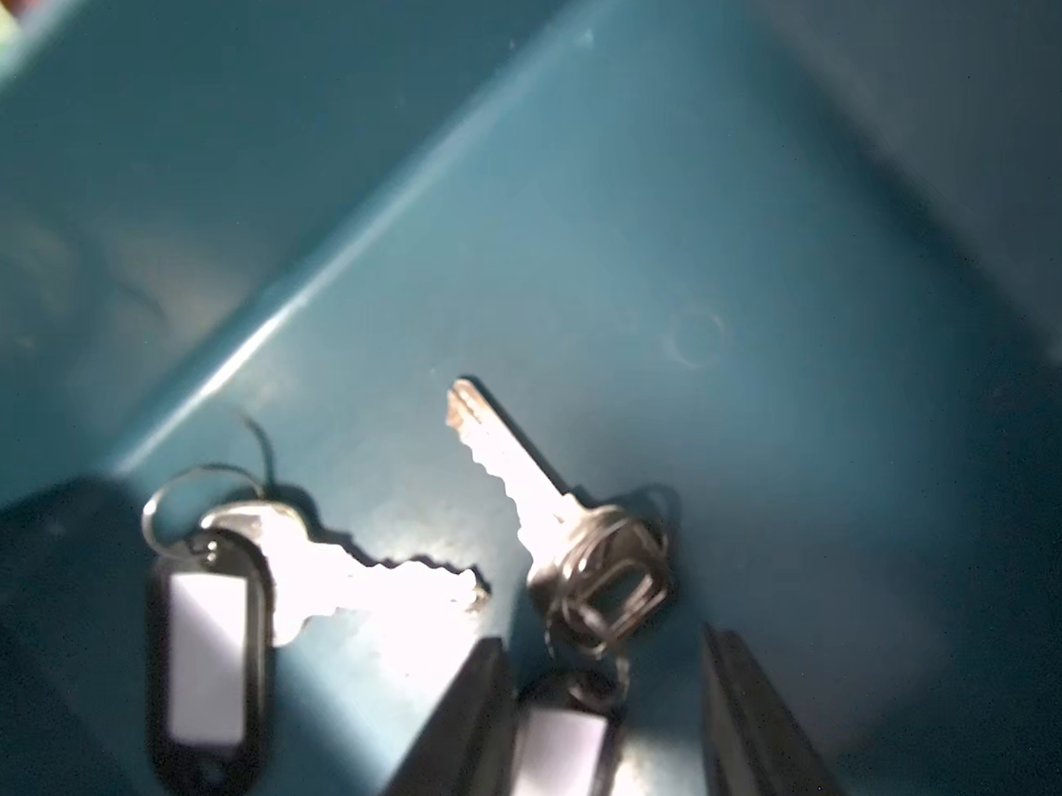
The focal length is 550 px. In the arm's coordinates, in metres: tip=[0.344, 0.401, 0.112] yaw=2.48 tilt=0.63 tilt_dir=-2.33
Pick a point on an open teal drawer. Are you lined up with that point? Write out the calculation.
Open teal drawer: at (373, 142)
Going straight down, the gripper lands at: (577, 647)
Offset right in the picture ≈ -0.037 m
Offset up in the picture ≈ 0.084 m
Picture right, in the arm's axes = (cos(yaw), sin(yaw)) = (cos(2.48), sin(2.48)) = (-0.789, 0.614)
Picture up, in the arm's axes = (-sin(yaw), cos(yaw)) = (-0.614, -0.789)
Move = offset right * picture right + offset up * picture up = -0.037 * (-0.789, 0.614) + 0.084 * (-0.614, -0.789) = (-0.022, -0.089) m
Target = tip + move = (0.344, 0.401) + (-0.022, -0.089) = (0.322, 0.312) m
Length of the move = sqrt((-0.022)^2 + (-0.089)^2) = 0.092 m
Lined up (within 0.02 m)? 0.092 >= 0.02, so no
